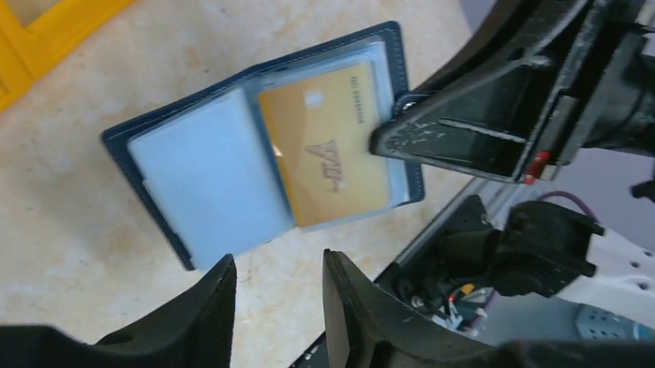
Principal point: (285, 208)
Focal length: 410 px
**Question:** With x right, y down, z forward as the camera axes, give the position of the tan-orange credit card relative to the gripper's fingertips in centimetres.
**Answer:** (1.8, -6.7, 5.6)

